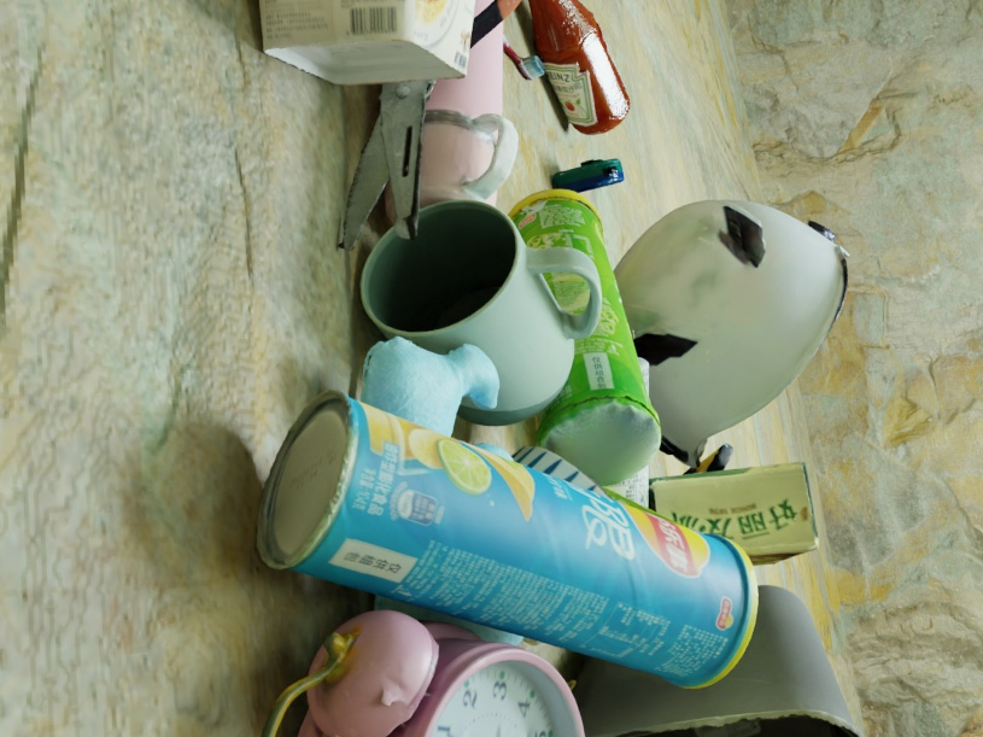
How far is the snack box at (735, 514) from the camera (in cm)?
86.7
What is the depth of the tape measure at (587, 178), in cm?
93.8
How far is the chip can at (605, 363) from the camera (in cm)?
69.1
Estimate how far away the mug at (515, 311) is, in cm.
57.6
